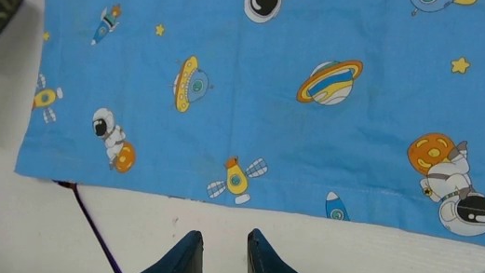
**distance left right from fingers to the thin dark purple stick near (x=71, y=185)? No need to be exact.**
0.20m to the left

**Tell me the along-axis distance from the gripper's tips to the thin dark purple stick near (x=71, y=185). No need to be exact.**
around 0.22m

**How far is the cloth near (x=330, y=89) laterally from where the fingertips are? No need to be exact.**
0.09m to the right

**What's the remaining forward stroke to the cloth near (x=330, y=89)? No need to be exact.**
around 0.19m

